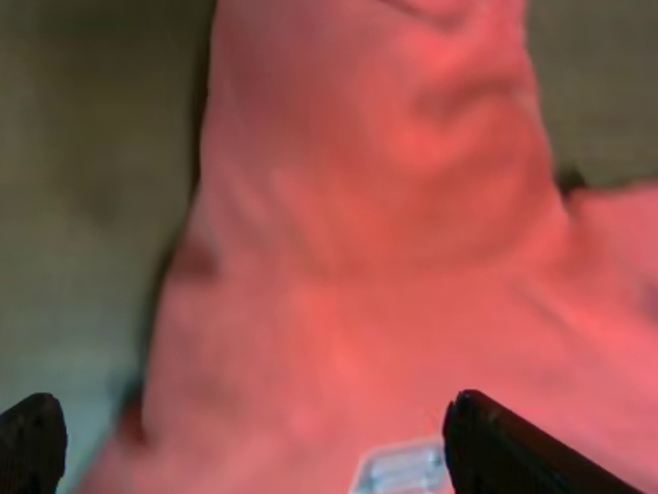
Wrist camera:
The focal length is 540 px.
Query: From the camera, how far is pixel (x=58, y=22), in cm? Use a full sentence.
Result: Measured from the camera, pixel (x=58, y=22) is 20.2 centimeters away.
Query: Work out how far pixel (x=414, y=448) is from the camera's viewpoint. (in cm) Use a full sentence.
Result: Measured from the camera, pixel (x=414, y=448) is 25.9 centimeters away.
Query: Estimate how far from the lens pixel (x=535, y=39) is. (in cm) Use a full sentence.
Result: By my estimate, pixel (x=535, y=39) is 27.2 centimeters from the camera.
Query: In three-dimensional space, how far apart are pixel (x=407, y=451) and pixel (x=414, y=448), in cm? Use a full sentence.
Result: The estimated distance from pixel (x=414, y=448) to pixel (x=407, y=451) is 0.4 centimeters.
